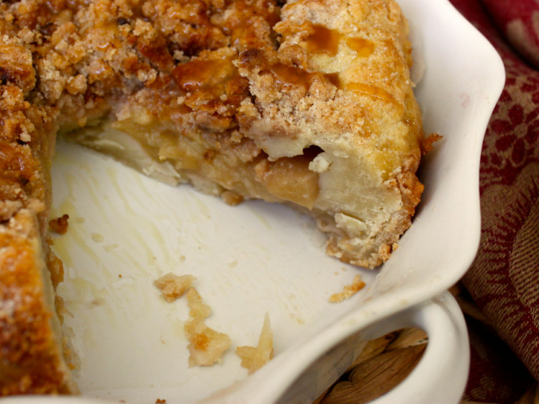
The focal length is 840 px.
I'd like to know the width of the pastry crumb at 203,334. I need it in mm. ~13 mm
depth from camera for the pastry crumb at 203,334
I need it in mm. ~265 mm
